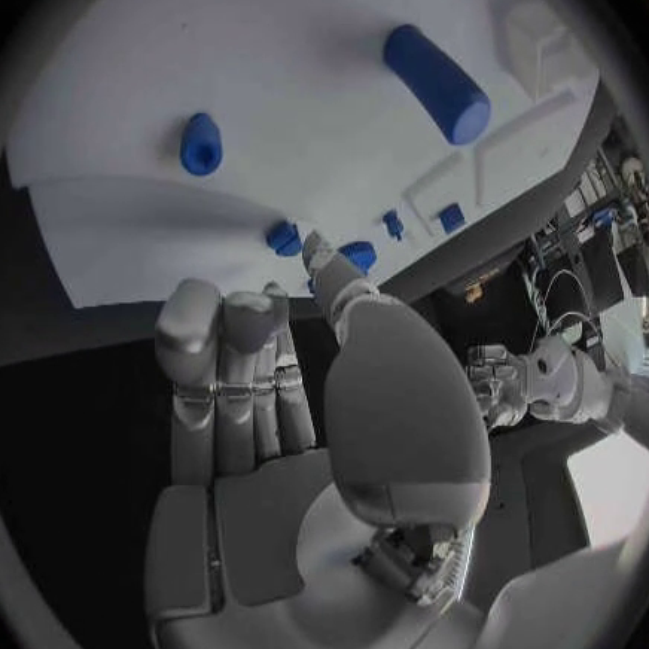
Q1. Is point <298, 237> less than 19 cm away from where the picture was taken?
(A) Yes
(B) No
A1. (A)

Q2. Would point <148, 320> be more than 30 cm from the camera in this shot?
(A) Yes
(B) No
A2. (B)

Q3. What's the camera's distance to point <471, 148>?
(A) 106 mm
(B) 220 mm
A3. (A)

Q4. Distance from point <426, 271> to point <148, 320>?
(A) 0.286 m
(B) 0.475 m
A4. (B)

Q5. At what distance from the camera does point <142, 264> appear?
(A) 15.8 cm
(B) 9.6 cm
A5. (B)

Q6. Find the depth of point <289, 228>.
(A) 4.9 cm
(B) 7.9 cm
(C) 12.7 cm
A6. (C)

